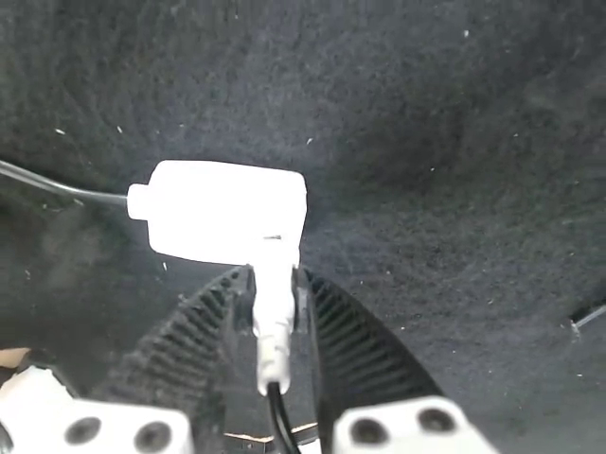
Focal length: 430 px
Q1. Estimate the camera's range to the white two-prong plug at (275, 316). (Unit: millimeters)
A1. 120 mm

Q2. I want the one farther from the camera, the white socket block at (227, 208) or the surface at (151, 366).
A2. the white socket block at (227, 208)

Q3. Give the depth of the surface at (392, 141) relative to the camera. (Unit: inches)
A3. 5.3 in

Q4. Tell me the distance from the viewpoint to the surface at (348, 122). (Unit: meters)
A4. 0.131 m

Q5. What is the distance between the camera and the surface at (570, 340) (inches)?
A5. 7.8 in

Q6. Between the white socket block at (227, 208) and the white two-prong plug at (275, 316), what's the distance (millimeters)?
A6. 39 mm

